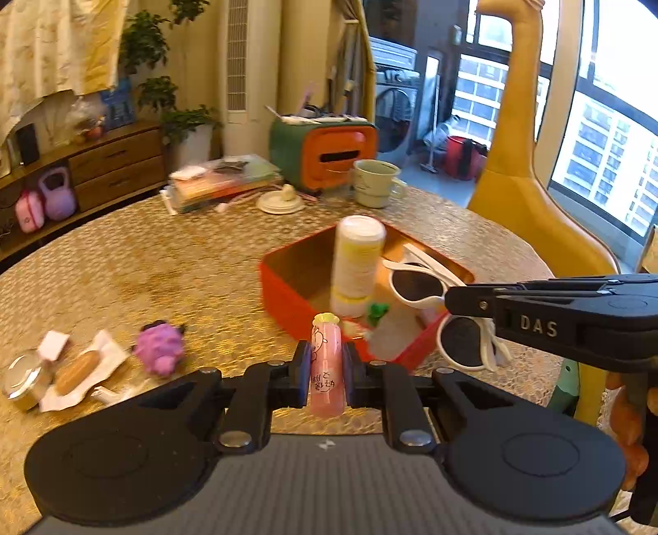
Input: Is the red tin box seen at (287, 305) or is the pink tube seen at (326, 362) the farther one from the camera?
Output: The red tin box.
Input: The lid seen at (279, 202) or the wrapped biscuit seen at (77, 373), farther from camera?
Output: The lid.
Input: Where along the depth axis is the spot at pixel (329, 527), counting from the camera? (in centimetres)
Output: 3.7 cm.
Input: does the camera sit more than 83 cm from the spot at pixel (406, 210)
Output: Nope.
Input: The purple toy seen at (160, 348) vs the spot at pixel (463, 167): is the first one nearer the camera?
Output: Yep.
